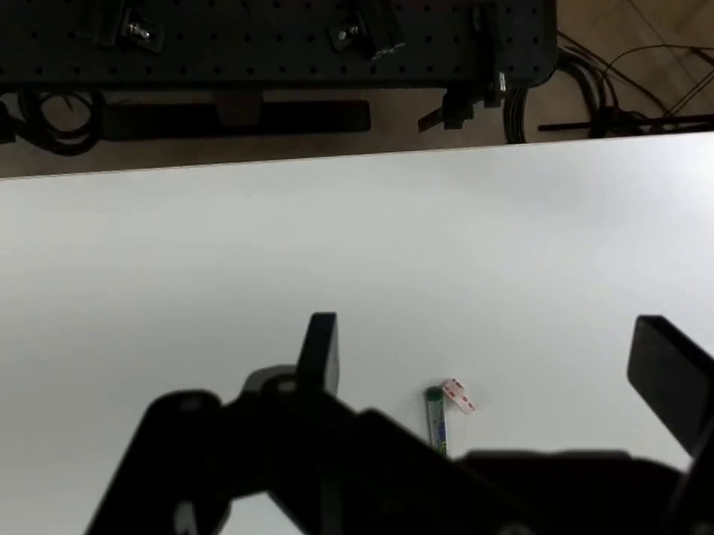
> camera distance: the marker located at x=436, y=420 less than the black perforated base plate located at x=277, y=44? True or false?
False
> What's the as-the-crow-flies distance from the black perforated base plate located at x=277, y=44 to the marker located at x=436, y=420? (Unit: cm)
Somewhere around 44.7 cm.
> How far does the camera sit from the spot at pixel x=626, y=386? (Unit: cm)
Roughly 70.7 cm.
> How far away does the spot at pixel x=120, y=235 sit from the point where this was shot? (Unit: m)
I'd say 0.576 m.
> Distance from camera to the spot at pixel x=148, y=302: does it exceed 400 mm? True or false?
True
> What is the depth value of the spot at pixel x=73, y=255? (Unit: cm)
Roughly 57.0 cm.
